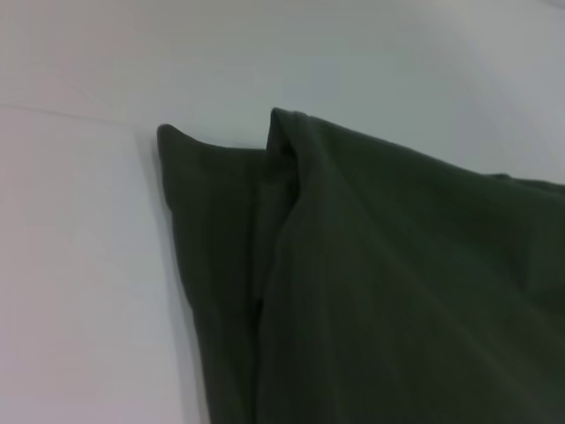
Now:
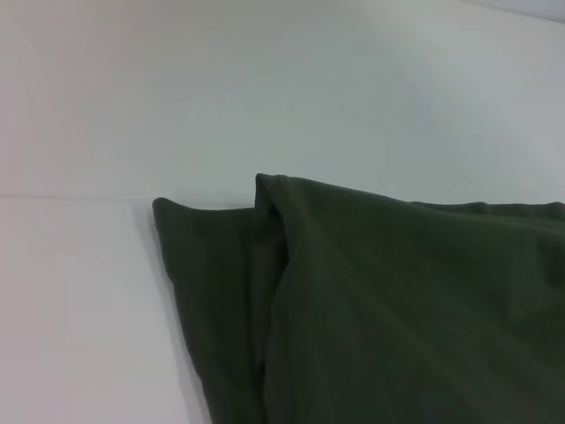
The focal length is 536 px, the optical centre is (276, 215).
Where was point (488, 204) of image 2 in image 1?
[512, 177]
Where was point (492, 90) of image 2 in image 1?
[521, 70]
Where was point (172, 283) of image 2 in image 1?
[171, 212]
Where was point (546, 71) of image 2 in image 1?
out of view
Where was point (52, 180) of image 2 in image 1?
[51, 95]
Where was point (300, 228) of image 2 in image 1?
[315, 166]
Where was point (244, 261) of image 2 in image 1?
[251, 199]
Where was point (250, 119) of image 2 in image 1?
[268, 65]
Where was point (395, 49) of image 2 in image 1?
[424, 18]
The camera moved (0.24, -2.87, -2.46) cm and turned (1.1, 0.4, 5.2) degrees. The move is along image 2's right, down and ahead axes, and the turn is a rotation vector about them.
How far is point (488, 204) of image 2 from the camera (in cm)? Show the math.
In image 1: (512, 177)
Lens distortion: small
Without the rotation = (512, 177) rotated by (-1.1, -0.4, -5.2) degrees = (503, 166)
Parallax in y = 166 - 204 = -38 px
Pixels from centre = 166 - 215 = -49 px
Depth = (focal length · move down - pixels from centre · move ahead) / parallax = (536 · (-2.87) - (-49) · (-2.46)) / (-38) = (-1538.32 - 120.54) / (-38) = -1658.86 / (-38) = 43.7 cm
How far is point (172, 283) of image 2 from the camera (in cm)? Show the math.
In image 1: (171, 212)
Lens distortion: small
Without the rotation = (171, 212) rotated by (-1.1, -0.4, -5.2) degrees = (168, 232)
Parallax in y = 232 - 283 = -51 px
Pixels from centre = 232 - 215 = 17 px
Depth = (focal length · move down - pixels from centre · move ahead) / parallax = (536 · (-2.87) - 17 · (-2.46)) / (-51) = (-1538.32 - (-41.82)) / (-51) = -1496.5 / (-51) = 29.3 cm
